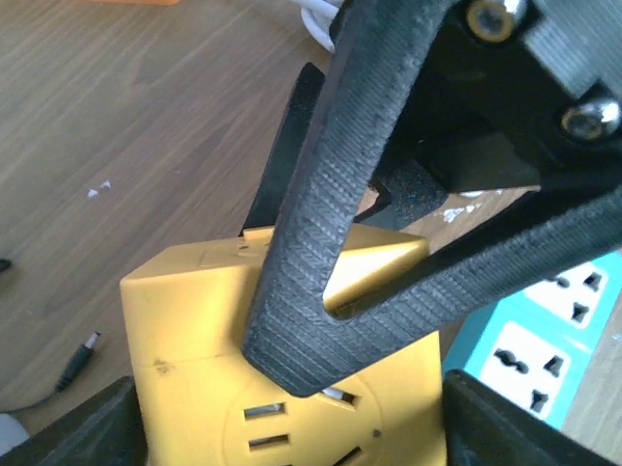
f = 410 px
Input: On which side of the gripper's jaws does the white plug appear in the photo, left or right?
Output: Right
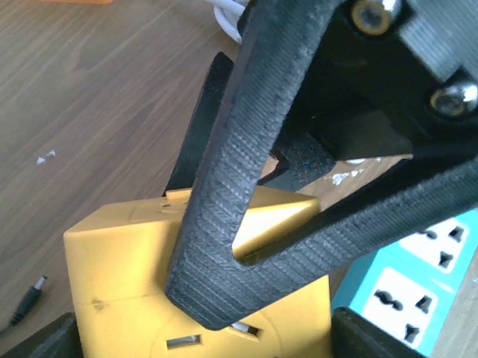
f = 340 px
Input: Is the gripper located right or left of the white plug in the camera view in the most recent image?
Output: Left
